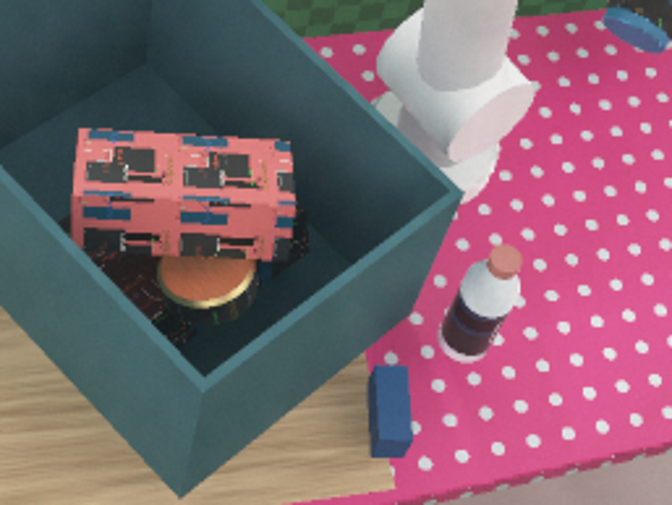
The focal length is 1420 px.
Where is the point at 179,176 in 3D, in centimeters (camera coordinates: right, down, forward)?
(-13.1, -6.4, 120.3)

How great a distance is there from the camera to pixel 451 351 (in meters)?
1.386

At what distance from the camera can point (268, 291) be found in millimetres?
1393

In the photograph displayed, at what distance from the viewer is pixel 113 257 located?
1.296 metres

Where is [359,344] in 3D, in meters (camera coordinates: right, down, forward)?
(0.022, 0.087, 1.343)

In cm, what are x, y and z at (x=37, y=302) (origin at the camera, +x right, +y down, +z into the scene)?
(-25.9, 4.3, 125.4)

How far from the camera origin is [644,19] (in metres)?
1.523

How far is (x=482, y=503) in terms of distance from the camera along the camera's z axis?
2.097 meters

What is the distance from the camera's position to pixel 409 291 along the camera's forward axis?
133.8 centimetres

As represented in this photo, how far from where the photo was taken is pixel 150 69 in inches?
59.37

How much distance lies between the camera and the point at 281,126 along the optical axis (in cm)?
137.7

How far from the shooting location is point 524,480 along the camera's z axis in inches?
53.33
